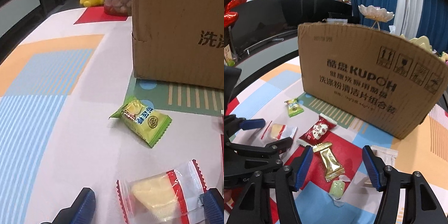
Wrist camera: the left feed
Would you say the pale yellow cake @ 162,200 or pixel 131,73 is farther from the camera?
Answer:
pixel 131,73
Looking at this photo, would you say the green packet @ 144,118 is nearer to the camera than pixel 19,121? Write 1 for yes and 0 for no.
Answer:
1
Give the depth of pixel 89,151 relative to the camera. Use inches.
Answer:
around 6 inches
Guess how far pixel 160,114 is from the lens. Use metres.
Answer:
around 0.14 metres
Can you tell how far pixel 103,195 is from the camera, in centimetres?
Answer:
around 12 centimetres
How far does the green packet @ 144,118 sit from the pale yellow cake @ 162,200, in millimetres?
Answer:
around 61 millimetres
